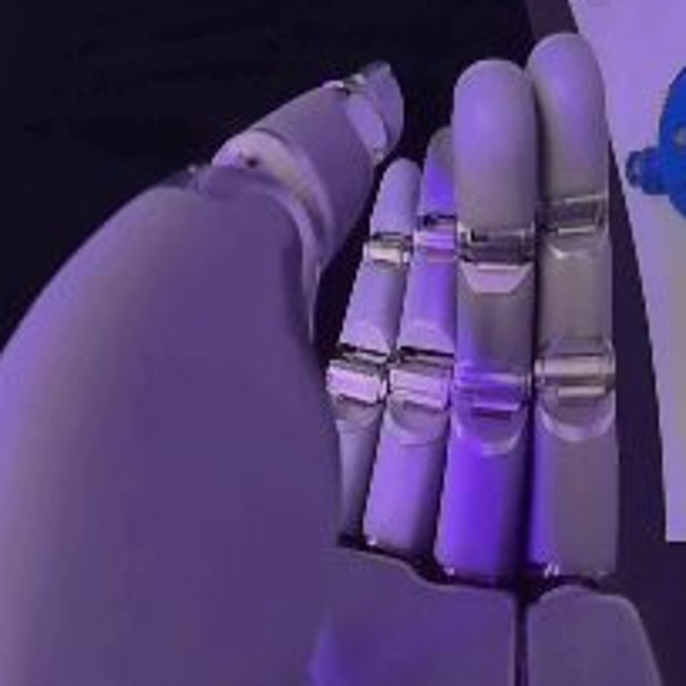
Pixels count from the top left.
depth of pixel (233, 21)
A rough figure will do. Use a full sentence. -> From the viewpoint of this photo, pixel (233, 21) is 76 centimeters away.
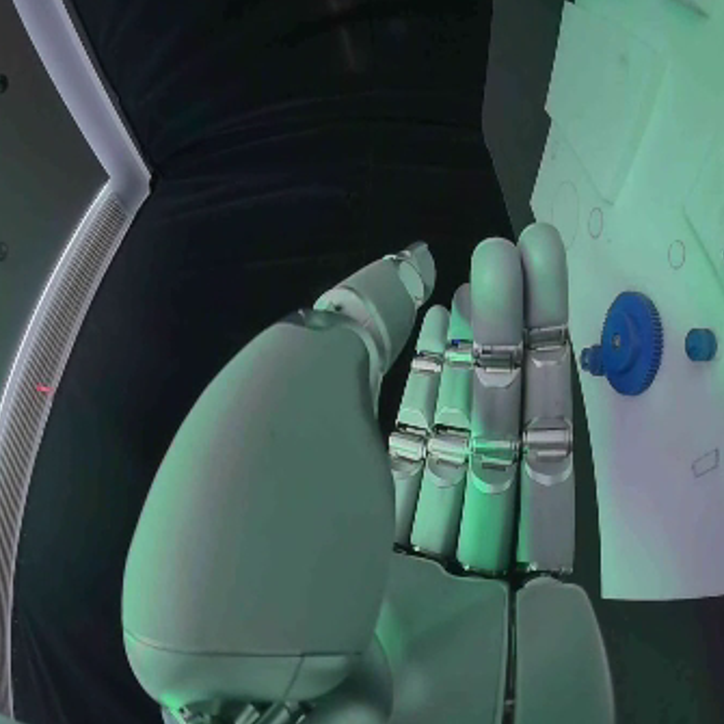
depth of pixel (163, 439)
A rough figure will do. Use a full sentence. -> From the viewpoint of this photo, pixel (163, 439) is 74 centimeters away.
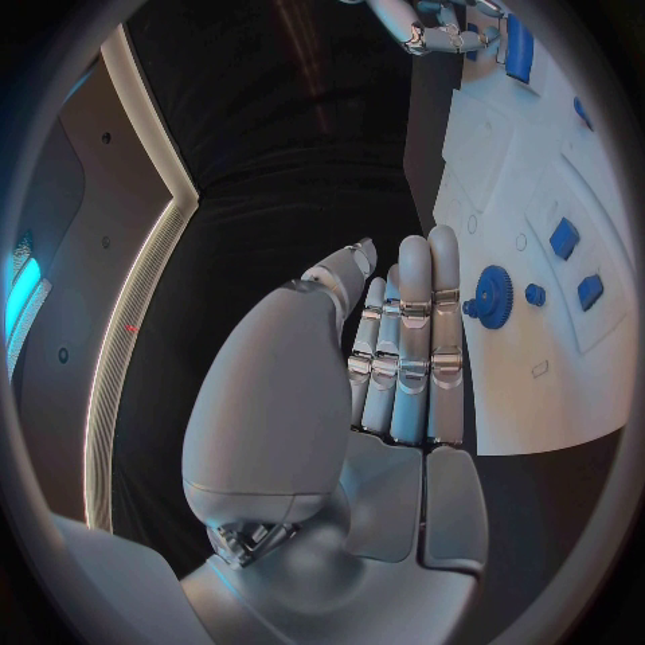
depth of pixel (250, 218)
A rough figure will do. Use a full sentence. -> From the viewpoint of this photo, pixel (250, 218) is 100 centimeters away.
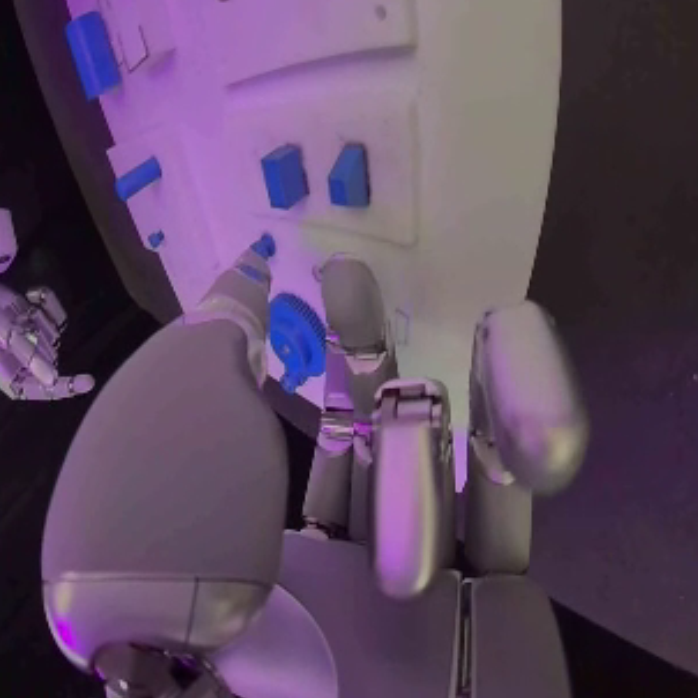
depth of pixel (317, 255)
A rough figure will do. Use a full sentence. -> From the viewpoint of this photo, pixel (317, 255) is 18 centimeters away.
